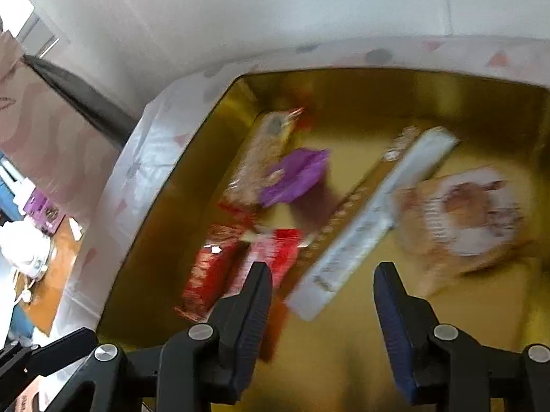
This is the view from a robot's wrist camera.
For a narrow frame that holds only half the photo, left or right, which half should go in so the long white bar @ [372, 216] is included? right
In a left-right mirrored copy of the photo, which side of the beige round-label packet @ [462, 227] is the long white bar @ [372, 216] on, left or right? right
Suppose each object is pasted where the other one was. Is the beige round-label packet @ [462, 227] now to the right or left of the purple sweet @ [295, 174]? left
